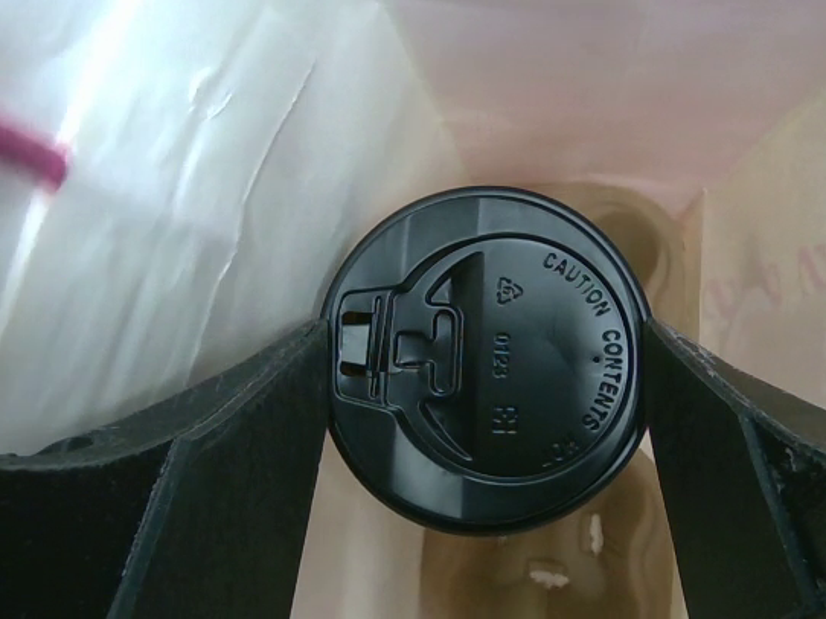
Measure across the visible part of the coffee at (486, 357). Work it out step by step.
Actual size ~ 8.2 cm
Edges: (486, 188), (486, 532)
Apparent size = 532 - 188 = 344 px
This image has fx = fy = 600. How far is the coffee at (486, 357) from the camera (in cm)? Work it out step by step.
Depth = focal length * actual size / apparent size = 600 * 8.2 / 344 = 14.3 cm
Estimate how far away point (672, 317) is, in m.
0.28
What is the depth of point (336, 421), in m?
0.14
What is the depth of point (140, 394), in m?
0.10
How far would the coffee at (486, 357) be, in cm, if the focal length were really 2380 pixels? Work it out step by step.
Depth = focal length * actual size / apparent size = 2380 * 8.2 / 344 = 56.7 cm
